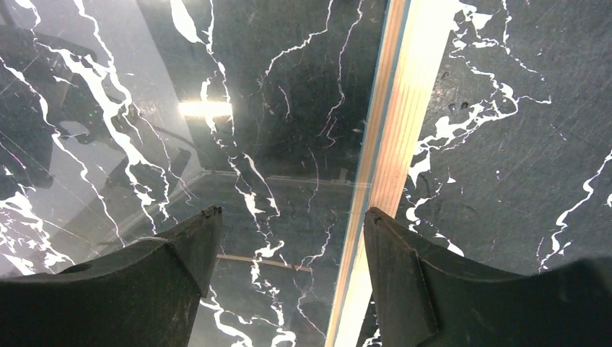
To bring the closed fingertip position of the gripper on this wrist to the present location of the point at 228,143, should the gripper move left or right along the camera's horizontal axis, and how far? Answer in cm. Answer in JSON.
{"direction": "left", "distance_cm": 3.2}

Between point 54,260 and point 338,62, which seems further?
point 54,260

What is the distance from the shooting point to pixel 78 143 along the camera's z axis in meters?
0.169

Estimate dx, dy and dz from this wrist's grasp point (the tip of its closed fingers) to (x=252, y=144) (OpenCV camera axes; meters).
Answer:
(-0.020, -0.034, 0.011)

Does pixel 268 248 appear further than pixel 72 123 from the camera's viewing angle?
Yes

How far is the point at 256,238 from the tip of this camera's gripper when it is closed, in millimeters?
57

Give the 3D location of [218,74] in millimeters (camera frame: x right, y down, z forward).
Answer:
(-40, -46, 142)

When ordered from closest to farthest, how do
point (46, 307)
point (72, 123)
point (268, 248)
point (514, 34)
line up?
1. point (46, 307)
2. point (514, 34)
3. point (72, 123)
4. point (268, 248)

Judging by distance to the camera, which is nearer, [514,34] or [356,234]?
[514,34]

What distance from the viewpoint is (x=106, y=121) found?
0.160 meters

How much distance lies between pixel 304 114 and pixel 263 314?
6.61 inches

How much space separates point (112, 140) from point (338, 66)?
12.5cm

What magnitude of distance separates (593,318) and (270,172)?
0.472ft

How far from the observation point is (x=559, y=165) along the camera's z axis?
151 millimetres

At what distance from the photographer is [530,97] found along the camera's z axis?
0.134m

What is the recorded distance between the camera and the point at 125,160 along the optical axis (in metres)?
0.173

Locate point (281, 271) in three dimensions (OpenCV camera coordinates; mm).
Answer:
(-17, 64, 212)

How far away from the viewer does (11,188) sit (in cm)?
19.2

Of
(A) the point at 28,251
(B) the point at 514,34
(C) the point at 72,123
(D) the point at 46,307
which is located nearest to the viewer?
(D) the point at 46,307

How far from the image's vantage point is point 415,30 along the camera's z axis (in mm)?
121

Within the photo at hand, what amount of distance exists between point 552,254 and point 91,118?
0.879ft

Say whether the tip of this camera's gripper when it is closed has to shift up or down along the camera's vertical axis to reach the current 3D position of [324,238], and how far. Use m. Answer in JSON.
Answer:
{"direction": "down", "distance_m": 0.020}

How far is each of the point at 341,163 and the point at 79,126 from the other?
0.456 ft

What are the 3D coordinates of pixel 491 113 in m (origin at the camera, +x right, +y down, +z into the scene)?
(0.084, -0.029, 0.140)

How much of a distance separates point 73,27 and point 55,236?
150 mm

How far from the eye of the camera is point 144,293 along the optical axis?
0.077 meters

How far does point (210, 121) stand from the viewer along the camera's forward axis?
0.155m
